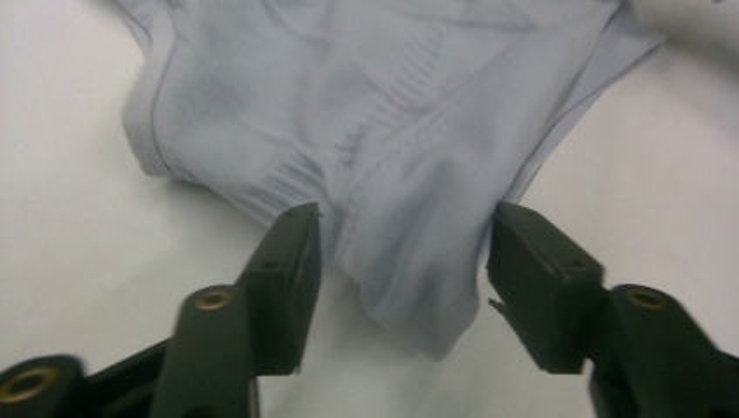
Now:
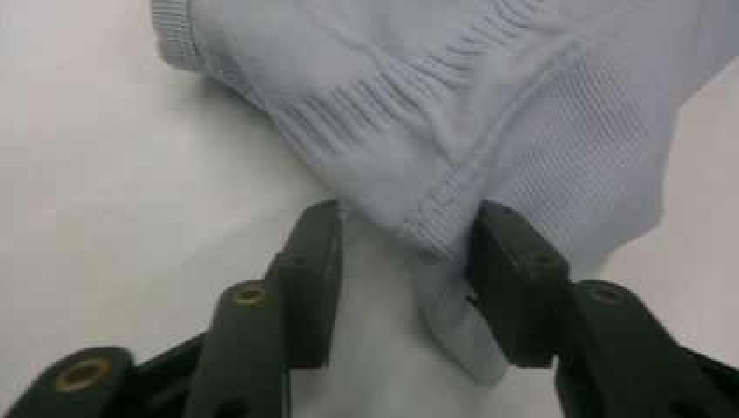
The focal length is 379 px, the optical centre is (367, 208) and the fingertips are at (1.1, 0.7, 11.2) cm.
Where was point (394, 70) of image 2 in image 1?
[309, 153]
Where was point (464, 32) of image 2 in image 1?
[361, 120]
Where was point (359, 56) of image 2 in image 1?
[283, 147]
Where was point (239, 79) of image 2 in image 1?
[196, 180]
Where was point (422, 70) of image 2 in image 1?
[328, 156]
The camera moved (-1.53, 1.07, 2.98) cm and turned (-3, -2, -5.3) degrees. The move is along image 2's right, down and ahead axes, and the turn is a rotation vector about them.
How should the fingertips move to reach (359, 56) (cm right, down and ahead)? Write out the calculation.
In image 1: (283, 147)
Lens distortion: small
Without the rotation = (283, 147) rotated by (3, 2, 5.3) degrees = (303, 120)
Parallax in y = 120 - 56 = 64 px
Pixels from centre = 120 - 208 = -88 px
Depth = (focal length · move down - pixels from centre · move ahead) / parallax = (379 · 1.07 - (-88) · 2.98) / 64 = (405.53 - (-262.24)) / 64 = 667.77 / 64 = 10.4 cm
Right of the camera = (x - centre x) · depth / focal length = (359 - 367) · 10.4 / 379 = -0.2 cm
Down from the camera = (y - centre y) · depth / focal length = (56 - 208) · 10.4 / 379 = -4.2 cm
Offset = (right, down, depth) - fingertips = (-0.2, -4.2, 10.4) - (1.1, 0.7, 11.2) = (-1.3, -4.9, -0.8) cm
If I closed now, would that point be between the fingertips? no
